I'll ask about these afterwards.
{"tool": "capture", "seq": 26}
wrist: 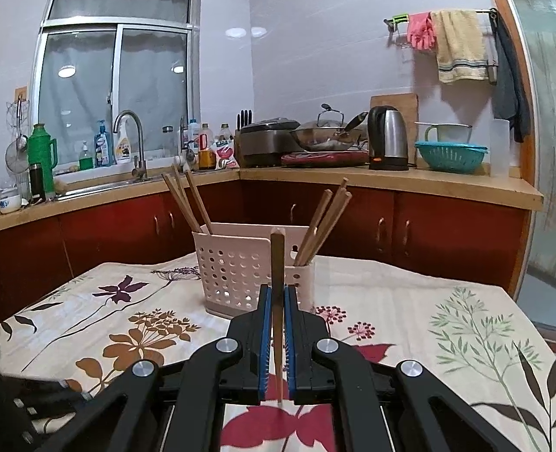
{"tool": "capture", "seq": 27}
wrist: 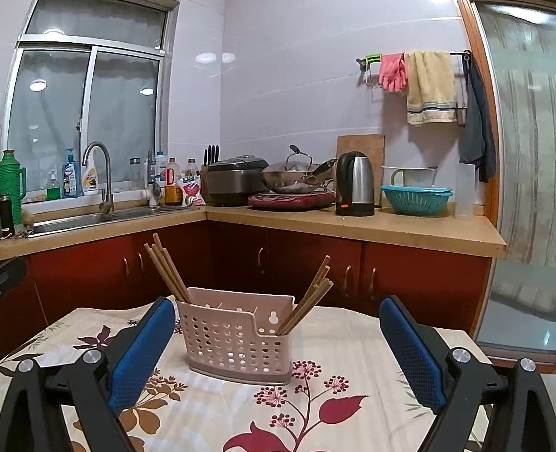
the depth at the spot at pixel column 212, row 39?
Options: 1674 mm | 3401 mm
1674 mm
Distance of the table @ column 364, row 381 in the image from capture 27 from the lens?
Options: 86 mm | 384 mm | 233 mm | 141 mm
384 mm
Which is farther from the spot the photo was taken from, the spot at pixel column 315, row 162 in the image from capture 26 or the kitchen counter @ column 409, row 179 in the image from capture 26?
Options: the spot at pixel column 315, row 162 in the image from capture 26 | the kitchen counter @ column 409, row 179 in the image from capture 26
the spot at pixel column 315, row 162 in the image from capture 26
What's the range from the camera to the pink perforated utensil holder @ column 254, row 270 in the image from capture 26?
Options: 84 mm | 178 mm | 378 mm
378 mm
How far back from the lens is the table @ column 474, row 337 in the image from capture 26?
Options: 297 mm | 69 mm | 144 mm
297 mm
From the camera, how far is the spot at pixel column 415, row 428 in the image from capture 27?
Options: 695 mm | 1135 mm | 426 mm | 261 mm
261 mm
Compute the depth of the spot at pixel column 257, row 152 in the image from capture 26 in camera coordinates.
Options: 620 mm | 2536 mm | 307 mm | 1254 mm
1254 mm
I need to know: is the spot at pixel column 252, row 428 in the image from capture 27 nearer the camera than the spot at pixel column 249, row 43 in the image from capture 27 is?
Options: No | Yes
Yes
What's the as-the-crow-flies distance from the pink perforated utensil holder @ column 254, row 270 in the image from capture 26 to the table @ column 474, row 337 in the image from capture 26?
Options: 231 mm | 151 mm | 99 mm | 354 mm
354 mm
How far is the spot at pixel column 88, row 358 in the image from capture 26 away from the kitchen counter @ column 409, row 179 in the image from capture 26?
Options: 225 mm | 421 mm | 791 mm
791 mm
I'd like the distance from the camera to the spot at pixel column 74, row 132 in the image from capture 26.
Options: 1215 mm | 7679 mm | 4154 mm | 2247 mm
1215 mm
